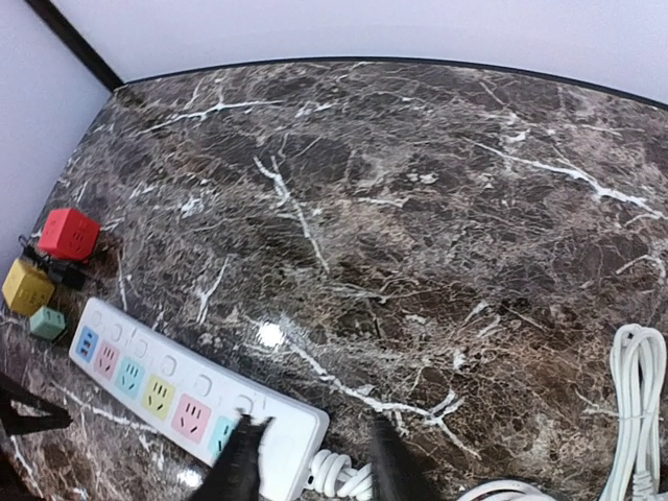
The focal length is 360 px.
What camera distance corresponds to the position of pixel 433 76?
0.368 meters

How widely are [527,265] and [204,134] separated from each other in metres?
0.408

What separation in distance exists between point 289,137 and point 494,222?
9.33 inches

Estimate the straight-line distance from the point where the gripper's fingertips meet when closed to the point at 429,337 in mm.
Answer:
189

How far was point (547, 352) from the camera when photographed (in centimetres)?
23.0

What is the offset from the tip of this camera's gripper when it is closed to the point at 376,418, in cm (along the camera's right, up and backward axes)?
(3.9, -7.4, -15.6)

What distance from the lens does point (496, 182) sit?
297 mm

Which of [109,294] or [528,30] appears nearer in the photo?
[528,30]

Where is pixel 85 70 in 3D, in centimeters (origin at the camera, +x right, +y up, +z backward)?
(-50.8, 38.4, -57.6)

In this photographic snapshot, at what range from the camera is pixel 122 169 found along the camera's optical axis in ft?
1.552

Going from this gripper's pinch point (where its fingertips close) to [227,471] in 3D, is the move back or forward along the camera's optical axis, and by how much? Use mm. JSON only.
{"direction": "back", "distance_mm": 18}

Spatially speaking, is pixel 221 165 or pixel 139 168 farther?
pixel 139 168

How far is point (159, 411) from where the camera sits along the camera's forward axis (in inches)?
10.58

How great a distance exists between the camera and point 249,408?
0.821ft

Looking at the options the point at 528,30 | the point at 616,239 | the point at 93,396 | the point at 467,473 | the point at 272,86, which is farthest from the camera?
the point at 272,86

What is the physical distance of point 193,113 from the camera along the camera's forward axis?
18.49 inches

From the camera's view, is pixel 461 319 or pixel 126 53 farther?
pixel 126 53

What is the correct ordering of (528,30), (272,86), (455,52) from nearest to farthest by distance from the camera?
(528,30) < (455,52) < (272,86)

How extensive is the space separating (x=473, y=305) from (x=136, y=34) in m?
0.667

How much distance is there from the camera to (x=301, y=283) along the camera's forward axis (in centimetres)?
31.3

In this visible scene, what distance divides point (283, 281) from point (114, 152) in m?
0.404

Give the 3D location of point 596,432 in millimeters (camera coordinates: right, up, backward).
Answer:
(206, -137, -192)

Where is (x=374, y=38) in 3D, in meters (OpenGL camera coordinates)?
(0.063, 0.271, -0.398)

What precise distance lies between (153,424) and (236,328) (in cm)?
11.8

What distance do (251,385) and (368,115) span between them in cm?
29.4

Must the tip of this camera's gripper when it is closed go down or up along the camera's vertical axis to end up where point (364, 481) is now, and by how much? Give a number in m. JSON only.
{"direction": "down", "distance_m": 0.104}

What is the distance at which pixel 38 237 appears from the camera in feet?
1.622
